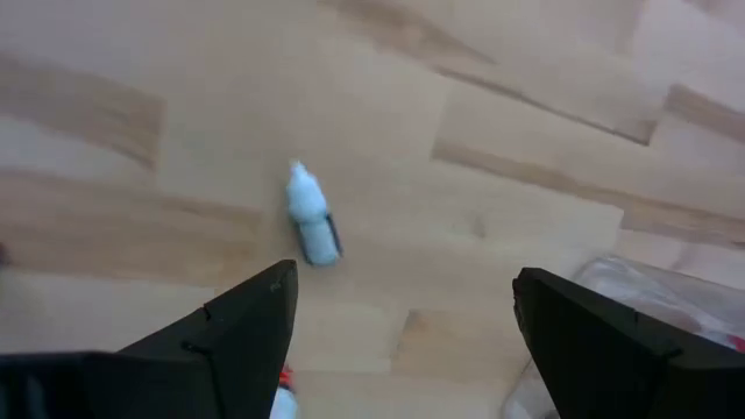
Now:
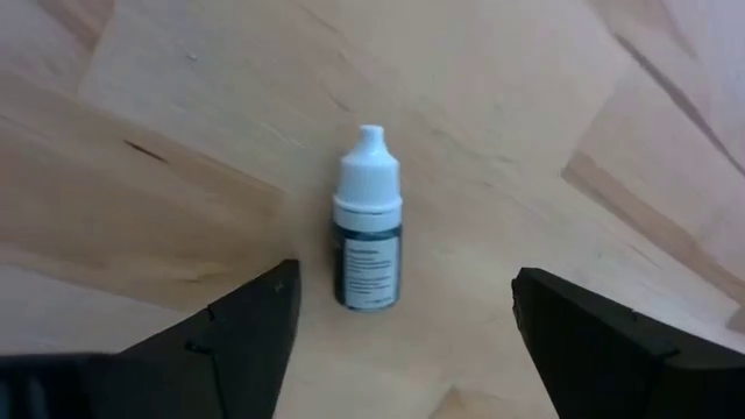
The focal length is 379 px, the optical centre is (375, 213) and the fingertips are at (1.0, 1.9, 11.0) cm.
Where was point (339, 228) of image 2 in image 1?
[292, 221]
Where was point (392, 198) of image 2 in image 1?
[318, 199]
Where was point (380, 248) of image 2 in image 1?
[320, 228]
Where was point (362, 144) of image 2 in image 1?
[293, 177]
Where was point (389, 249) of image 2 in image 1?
[325, 227]
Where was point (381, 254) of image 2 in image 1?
[321, 231]
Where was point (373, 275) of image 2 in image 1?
[321, 243]
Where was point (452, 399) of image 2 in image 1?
[413, 321]
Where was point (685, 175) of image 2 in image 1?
[525, 132]
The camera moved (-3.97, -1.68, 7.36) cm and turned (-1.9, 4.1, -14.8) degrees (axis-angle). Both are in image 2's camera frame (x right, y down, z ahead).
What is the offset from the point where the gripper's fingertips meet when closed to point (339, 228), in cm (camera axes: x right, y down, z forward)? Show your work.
Same point in image 1: (292, 221)
Lens distortion: small
With the camera's turn undone = (292, 221) rotated by (1.9, -4.1, 14.8) degrees = (266, 183)
Parallax in x = 266 − 339 = -73 px
Pixels from centre = 266 − 375 = -109 px
Depth = (focal length × move right − pixels from centre × move ahead) / parallax = (379 × (-3.97) − (-109) × 7.36) / (-73) = (-1504.63 − (-802.24)) / (-73) = -702.39 / (-73) = 9.6 cm
Right of the camera = (x − centre x) × depth / focal length = (339 − 375) × 9.6 / 379 = -0.9 cm
Down from the camera = (y − centre y) × depth / focal length = (228 − 213) × 9.6 / 379 = 0.4 cm
From the fingertips = (right, down, depth) − fingertips = (-0.9, 0.4, 9.6) − (1.0, 1.9, 11.0) = (-1.9, -1.5, -1.4) cm
Between the fingers? no
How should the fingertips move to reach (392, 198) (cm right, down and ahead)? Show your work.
Same point in image 1: (318, 199)
Lens distortion: small
With the camera's turn undone = (318, 199) rotated by (1.9, -4.1, 14.8) degrees = (297, 168)
Parallax in x = 297 − 392 = -95 px
Pixels from centre = 297 − 375 = -78 px
Depth = (focal length × move right − pixels from centre × move ahead) / parallax = (379 × (-3.97) − (-78) × 7.36) / (-95) = (-1504.63 − (-574.08)) / (-95) = -930.55 / (-95) = 9.8 cm
Right of the camera = (x − centre x) × depth / focal length = (392 − 375) × 9.8 / 379 = 0.4 cm
Down from the camera = (y − centre y) × depth / focal length = (198 − 213) × 9.8 / 379 = -0.4 cm
From the fingertips = (right, down, depth) − fingertips = (0.4, -0.4, 9.8) − (1.0, 1.9, 11.0) = (-0.6, -2.3, -1.2) cm
Between the fingers? no
